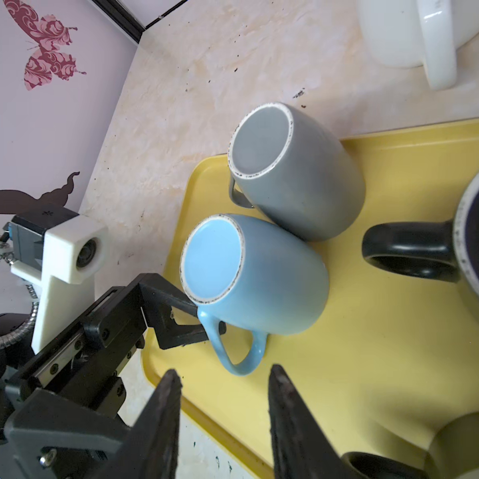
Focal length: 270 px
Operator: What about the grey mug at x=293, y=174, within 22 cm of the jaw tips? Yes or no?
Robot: Yes
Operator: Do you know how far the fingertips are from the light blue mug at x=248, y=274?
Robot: About 7.5 cm
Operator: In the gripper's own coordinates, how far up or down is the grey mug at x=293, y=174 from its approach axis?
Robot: Up: 4.1 cm
